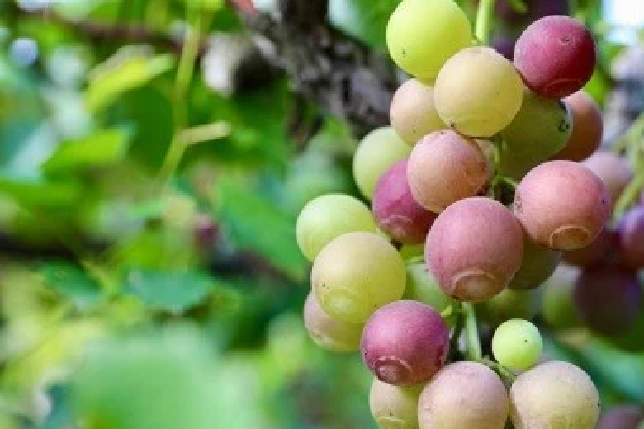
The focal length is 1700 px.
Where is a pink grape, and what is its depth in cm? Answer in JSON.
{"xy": [562, 205], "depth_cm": 30.9}
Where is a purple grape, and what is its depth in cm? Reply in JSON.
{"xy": [405, 342], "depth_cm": 30.2}
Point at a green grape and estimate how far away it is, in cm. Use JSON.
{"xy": [357, 276], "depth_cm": 31.6}
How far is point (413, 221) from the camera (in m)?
0.327
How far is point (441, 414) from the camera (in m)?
0.300
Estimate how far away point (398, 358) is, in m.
0.302
